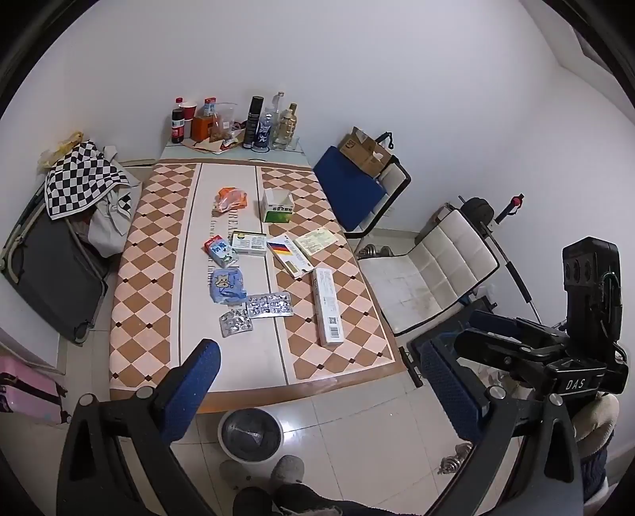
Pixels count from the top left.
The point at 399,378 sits 1346 mm from the camera.
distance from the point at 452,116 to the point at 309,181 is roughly 1076 mm
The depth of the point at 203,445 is 788 mm.
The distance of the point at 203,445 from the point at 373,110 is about 1832 mm.
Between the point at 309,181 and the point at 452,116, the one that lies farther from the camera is the point at 452,116.
